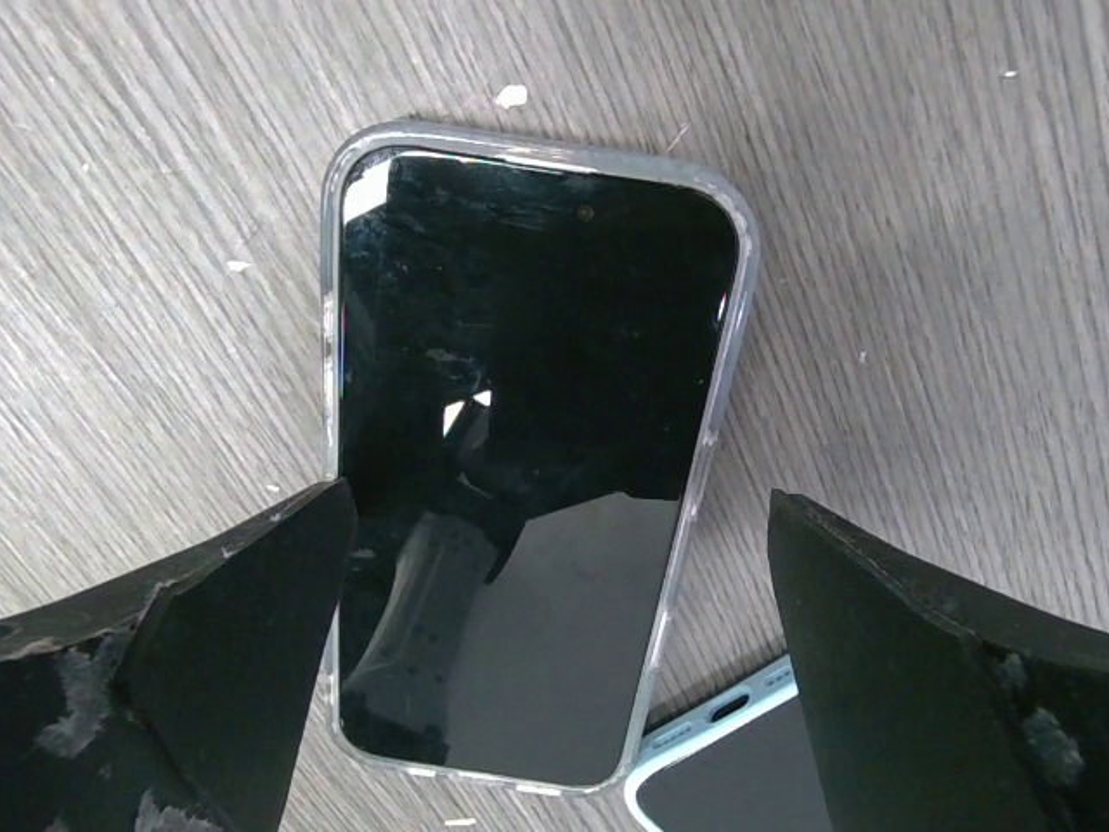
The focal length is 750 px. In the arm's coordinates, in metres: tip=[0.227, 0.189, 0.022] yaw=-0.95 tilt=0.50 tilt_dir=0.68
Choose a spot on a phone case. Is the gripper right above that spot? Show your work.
Phone case: at (543, 155)
Where the gripper would land: (556, 494)
Offset right in the picture ~ -0.002 m
Offset up in the picture ~ 0.066 m
Picture right, in the arm's axes = (cos(yaw), sin(yaw)) = (cos(-0.95), sin(-0.95)) = (0.582, -0.813)
Picture up, in the arm's axes = (-sin(yaw), cos(yaw)) = (0.813, 0.582)
Move = offset right * picture right + offset up * picture up = -0.002 * (0.582, -0.813) + 0.066 * (0.813, 0.582) = (0.052, 0.040) m
Target = tip + move = (0.227, 0.189) + (0.052, 0.040) = (0.279, 0.229) m
Distance to move = sqrt(0.052**2 + 0.040**2) = 0.066 m
Lined up (within 0.02 m)? 0.066 >= 0.02, so no
